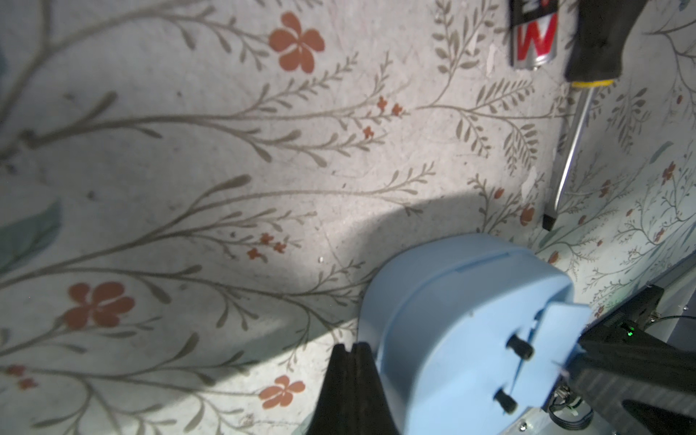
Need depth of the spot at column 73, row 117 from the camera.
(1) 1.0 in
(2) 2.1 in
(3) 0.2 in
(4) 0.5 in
2
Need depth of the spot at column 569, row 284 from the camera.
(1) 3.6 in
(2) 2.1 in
1
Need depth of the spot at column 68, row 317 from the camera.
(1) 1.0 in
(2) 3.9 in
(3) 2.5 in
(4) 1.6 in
3
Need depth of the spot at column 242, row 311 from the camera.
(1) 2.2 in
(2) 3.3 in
2
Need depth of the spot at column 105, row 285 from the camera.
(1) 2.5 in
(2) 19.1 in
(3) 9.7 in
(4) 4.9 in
1
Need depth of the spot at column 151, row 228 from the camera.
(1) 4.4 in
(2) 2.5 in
2
